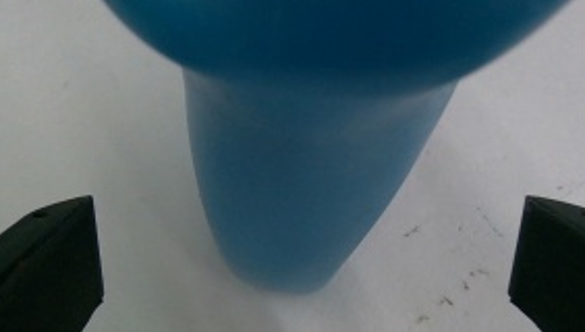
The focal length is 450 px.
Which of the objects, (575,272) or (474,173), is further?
(474,173)

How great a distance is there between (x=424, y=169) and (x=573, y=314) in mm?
103

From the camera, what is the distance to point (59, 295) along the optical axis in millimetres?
76

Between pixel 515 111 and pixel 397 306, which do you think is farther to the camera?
pixel 515 111

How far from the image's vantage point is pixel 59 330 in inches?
2.97

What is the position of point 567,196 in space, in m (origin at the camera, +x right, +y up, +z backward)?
(0.107, -0.012, -0.182)

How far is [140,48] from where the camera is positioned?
200mm

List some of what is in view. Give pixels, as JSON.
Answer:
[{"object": "blue bottle", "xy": [314, 171]}]

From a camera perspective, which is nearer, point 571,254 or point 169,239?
point 571,254

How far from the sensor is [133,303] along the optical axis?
0.521ft

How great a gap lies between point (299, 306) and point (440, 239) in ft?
0.194

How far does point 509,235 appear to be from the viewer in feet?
0.573

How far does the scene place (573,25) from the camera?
21.3 cm

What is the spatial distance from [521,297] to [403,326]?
7.0 centimetres

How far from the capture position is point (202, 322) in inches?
6.20

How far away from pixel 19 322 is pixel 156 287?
100 mm

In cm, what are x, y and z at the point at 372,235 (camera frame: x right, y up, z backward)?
(3.0, -2.7, -17.2)

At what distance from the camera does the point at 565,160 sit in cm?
18.8
